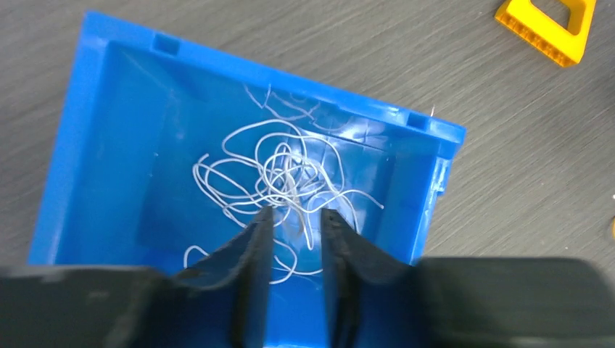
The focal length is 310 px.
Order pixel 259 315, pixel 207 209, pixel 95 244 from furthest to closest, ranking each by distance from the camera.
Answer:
pixel 207 209 → pixel 95 244 → pixel 259 315

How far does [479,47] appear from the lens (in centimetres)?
30.2

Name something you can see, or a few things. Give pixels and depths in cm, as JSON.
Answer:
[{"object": "blue bin", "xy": [101, 145], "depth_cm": 16.2}]

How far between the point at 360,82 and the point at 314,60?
0.045 metres

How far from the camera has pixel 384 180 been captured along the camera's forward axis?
0.288 meters

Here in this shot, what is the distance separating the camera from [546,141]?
0.324 meters

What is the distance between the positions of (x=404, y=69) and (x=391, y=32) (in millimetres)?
35

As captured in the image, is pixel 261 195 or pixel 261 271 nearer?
pixel 261 271

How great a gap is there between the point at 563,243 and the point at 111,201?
1.401ft

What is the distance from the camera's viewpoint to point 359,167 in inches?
11.12

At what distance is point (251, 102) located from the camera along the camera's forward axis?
0.725ft

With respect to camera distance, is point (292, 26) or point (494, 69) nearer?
point (292, 26)

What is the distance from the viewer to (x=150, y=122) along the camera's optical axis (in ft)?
0.722

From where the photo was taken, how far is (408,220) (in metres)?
0.251

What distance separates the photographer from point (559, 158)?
0.328m

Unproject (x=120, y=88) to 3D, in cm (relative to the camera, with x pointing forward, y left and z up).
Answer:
(16.5, 10.0, 4.6)

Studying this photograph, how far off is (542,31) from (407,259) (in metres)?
0.256

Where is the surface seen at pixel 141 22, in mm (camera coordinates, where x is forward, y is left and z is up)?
(247, 132, 121)
